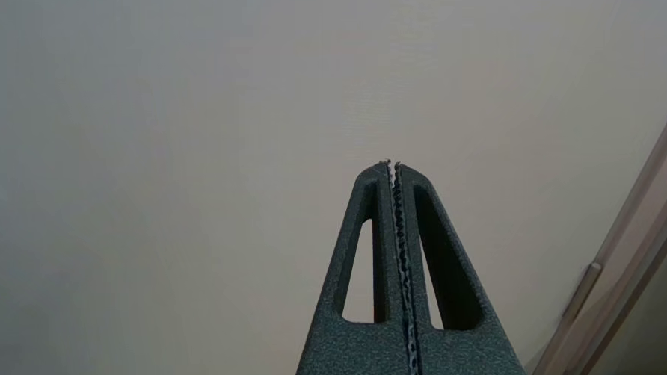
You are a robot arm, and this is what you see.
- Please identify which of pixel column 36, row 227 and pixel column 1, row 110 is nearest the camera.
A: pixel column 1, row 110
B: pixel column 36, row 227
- A
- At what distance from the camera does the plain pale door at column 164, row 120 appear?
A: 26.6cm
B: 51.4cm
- B
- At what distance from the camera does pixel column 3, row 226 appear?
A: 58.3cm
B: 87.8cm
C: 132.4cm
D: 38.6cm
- A
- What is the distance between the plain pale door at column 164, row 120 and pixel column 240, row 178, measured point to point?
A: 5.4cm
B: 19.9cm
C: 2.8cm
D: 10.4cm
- D
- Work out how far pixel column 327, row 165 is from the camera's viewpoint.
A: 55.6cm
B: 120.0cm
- A
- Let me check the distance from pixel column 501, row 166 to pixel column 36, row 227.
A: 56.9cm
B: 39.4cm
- A
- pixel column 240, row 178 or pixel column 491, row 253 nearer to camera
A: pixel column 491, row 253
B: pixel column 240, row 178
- B
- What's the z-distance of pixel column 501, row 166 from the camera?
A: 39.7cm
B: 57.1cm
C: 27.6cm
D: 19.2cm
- B
